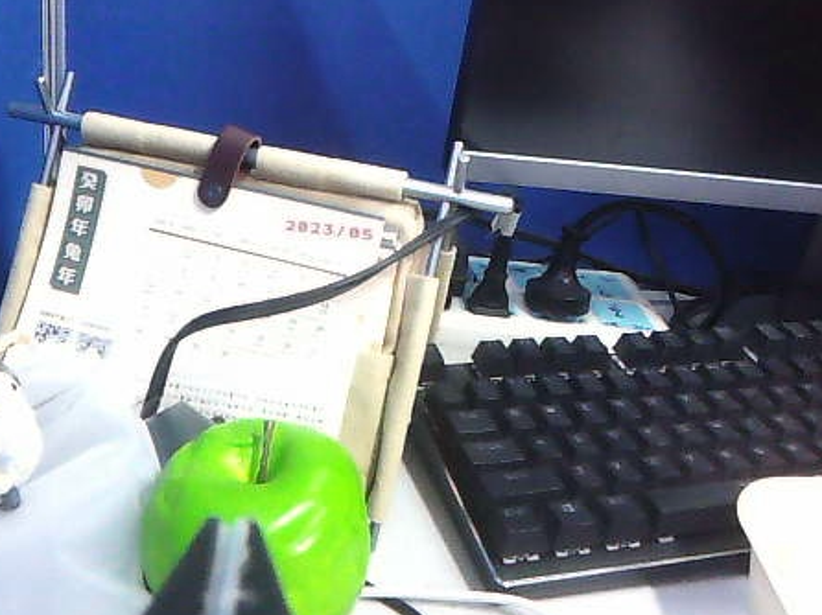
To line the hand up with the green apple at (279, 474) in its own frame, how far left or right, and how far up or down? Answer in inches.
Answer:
0.2 in left and 5.8 in down
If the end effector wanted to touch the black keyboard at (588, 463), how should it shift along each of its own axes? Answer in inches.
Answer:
5.2 in right, 8.3 in down and 8.4 in forward
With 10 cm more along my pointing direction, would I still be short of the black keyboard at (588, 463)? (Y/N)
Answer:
Y
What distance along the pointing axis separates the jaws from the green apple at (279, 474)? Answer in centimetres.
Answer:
14.5 cm
